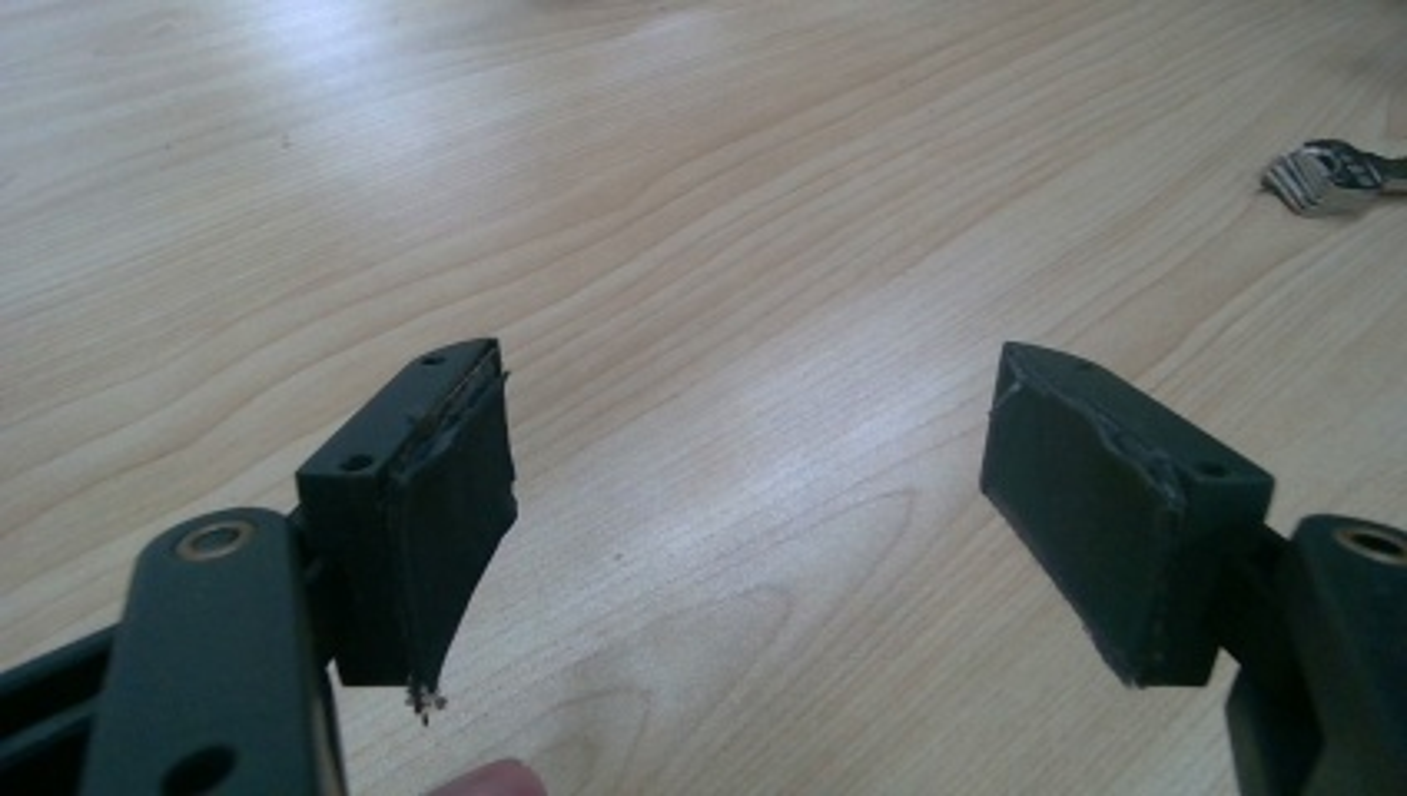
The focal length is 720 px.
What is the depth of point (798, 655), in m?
0.148
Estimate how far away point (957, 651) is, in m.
0.150
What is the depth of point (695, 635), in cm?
14.9
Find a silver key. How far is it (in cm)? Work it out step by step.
Position in the image: (1325, 177)
Edges: (1333, 140), (1333, 213)
Size in pixels = 213 − 140 = 73 px
True size ≈ 2.4 cm
Distance = focal length × true size ÷ size in pixels = 720 × 2.4 ÷ 73 = 23.7 cm
